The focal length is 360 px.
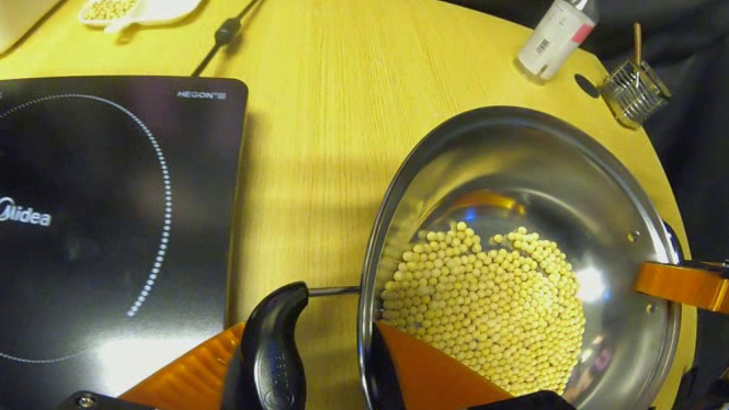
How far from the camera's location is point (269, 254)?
0.221 m

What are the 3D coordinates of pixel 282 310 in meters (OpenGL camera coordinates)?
(-0.029, -0.045, -0.123)

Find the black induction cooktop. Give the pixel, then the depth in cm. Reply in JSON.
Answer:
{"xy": [72, 217], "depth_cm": 14.6}

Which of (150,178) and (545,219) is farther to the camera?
(545,219)

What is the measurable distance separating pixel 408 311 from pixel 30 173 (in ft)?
0.849

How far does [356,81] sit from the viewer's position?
31.8 centimetres

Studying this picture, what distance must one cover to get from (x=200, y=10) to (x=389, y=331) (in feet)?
1.340

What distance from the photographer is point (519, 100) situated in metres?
0.376

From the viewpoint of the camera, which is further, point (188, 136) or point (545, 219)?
point (545, 219)

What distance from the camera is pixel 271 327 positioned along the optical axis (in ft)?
0.380

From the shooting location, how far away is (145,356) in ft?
0.432

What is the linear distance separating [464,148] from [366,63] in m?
0.199

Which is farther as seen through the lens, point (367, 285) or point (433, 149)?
point (433, 149)

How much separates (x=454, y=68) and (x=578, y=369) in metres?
0.367

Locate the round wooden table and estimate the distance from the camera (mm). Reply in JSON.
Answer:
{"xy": [314, 87], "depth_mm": 300}

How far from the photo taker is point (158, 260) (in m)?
0.157

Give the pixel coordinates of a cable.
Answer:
(232, 25)

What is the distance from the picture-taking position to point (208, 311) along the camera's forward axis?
6.09 inches

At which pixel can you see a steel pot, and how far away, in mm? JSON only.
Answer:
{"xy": [544, 184], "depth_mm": 236}

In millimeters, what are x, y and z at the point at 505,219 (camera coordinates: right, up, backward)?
(107, -14, -250)

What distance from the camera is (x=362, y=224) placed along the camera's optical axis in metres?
0.251
